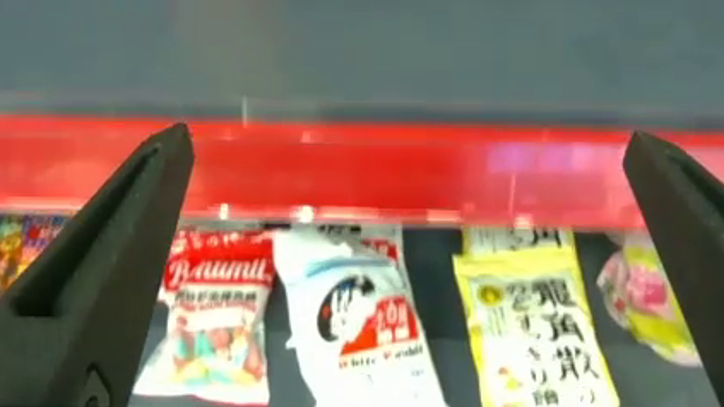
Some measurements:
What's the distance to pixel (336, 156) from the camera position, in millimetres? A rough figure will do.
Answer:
206
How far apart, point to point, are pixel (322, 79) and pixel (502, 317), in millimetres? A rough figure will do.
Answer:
414
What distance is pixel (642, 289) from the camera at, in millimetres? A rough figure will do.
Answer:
535
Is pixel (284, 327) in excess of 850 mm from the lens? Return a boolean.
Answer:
False
